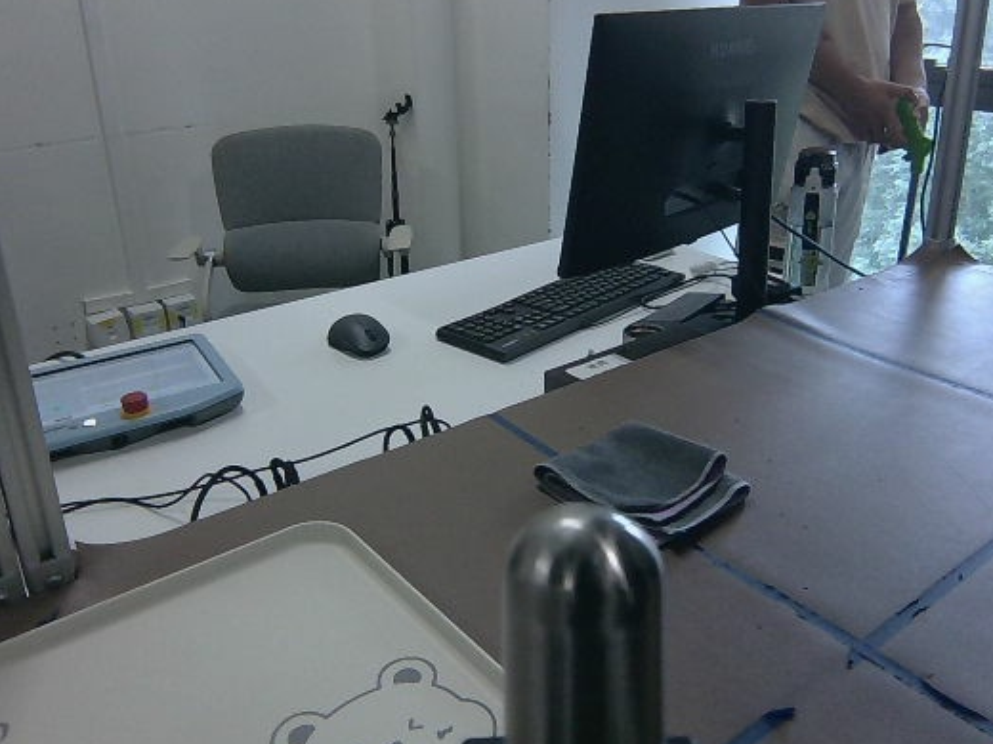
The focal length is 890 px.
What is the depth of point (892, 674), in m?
0.52
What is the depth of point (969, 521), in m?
0.67
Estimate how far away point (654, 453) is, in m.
0.74
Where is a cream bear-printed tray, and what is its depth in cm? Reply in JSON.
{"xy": [193, 655], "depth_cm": 54.9}
